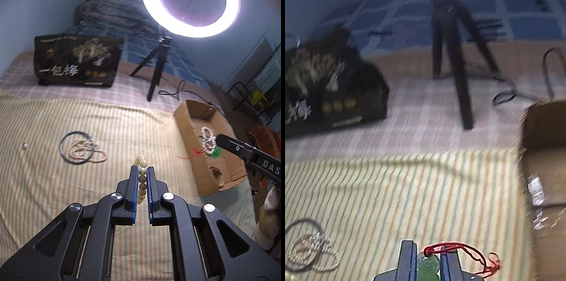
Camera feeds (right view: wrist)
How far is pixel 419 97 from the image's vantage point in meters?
0.440

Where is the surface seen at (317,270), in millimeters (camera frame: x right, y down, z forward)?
(-121, 142, 279)

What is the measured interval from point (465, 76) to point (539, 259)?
233mm

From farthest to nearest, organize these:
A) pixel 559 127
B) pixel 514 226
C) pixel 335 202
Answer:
pixel 335 202 → pixel 559 127 → pixel 514 226

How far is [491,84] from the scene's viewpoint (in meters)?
0.427

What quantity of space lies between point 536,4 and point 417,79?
0.434 m

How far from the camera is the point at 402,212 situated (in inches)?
12.04

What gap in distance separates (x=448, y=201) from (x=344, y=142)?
19.0 cm

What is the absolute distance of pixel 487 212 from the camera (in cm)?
28.3

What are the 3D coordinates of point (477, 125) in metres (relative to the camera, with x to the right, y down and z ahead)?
(0.069, -0.021, 0.375)

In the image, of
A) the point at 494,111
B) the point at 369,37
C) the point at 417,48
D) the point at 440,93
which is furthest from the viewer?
the point at 369,37

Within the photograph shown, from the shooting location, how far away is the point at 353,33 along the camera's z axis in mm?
729

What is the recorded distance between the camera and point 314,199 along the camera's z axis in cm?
34.7

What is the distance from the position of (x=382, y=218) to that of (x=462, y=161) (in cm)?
11.2

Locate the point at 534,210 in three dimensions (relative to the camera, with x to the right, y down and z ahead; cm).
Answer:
(11.0, 6.8, 26.5)

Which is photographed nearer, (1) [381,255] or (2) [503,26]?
(1) [381,255]

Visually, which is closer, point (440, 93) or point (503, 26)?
point (440, 93)

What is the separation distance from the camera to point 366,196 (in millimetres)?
331

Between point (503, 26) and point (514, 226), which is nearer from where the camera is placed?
point (514, 226)

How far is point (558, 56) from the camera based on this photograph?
0.442 meters

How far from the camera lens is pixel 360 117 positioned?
415 millimetres

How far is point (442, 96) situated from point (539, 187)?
8.29 inches

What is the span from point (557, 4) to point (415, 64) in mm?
443
